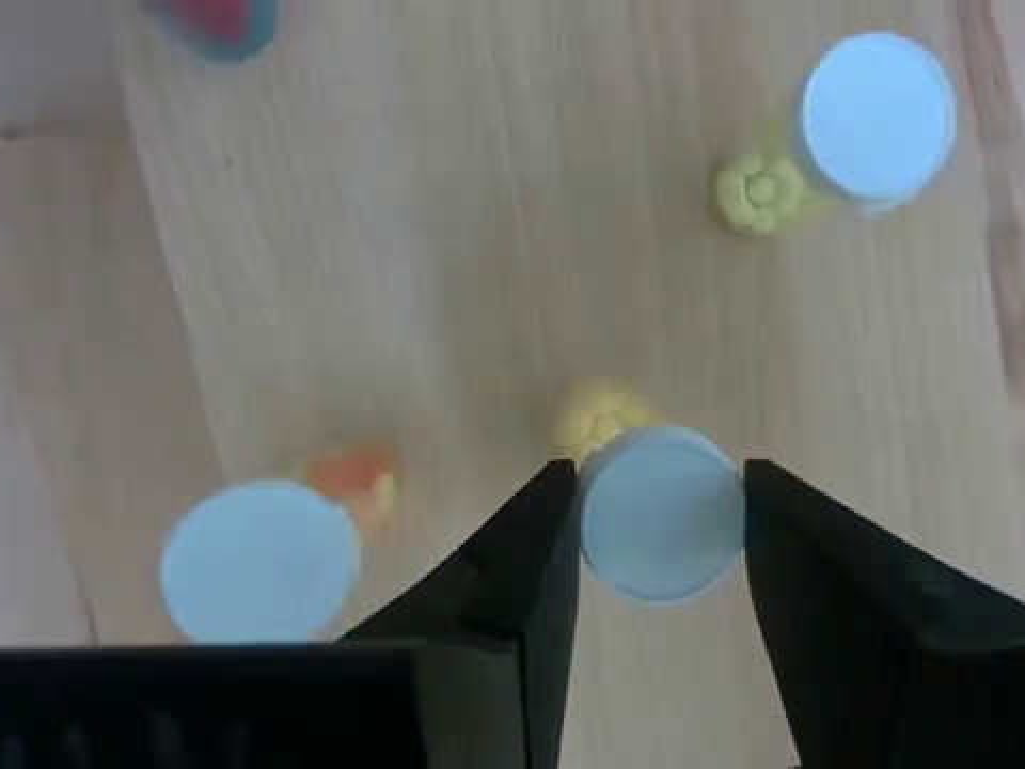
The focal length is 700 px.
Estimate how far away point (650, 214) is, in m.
0.166
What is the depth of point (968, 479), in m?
0.179
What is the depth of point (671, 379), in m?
0.169
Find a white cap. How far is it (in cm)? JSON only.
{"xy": [261, 552], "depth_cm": 10.2}
